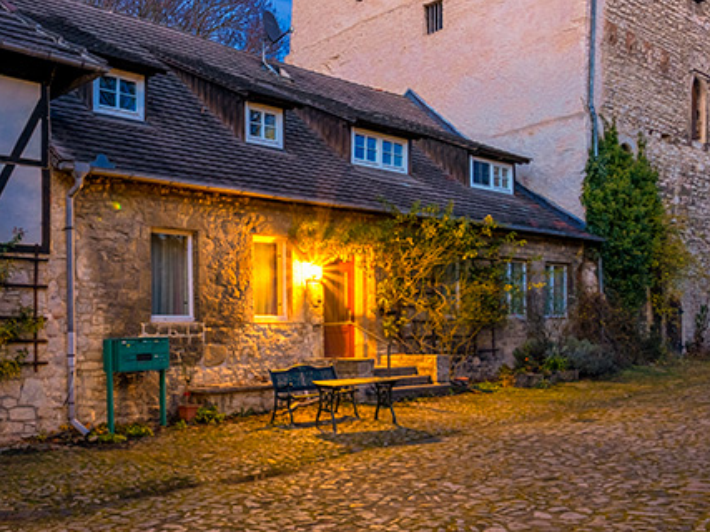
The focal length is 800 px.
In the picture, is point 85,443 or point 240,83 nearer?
point 85,443

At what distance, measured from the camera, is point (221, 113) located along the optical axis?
522 inches

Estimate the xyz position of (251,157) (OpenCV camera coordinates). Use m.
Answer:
(-1.69, -1.77, 12.74)

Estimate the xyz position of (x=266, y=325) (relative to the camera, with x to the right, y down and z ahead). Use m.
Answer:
(-1.38, 0.88, 12.16)

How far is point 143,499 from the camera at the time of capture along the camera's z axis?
6.68 meters

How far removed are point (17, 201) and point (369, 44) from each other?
15.9 metres

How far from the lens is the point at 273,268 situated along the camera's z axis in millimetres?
12442

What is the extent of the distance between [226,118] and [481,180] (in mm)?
7399

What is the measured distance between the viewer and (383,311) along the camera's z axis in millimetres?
14222

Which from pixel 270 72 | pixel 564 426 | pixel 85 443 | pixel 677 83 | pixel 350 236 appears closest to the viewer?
pixel 85 443

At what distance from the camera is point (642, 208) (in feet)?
66.5

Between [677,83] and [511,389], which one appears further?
[677,83]

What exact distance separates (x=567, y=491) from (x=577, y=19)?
1443 cm

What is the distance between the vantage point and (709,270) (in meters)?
23.5

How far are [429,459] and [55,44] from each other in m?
6.22

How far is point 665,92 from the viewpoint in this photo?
71.2 ft

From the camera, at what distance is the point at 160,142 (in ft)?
36.9

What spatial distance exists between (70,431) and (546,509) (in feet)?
18.3

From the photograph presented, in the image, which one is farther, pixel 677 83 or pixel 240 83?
pixel 677 83

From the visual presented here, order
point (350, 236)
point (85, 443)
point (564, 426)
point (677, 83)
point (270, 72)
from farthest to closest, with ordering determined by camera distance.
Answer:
1. point (677, 83)
2. point (270, 72)
3. point (350, 236)
4. point (564, 426)
5. point (85, 443)

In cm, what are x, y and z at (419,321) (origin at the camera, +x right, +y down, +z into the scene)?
(106, 96, 1482)

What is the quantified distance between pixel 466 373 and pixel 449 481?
28.1 feet

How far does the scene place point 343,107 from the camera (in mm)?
15251
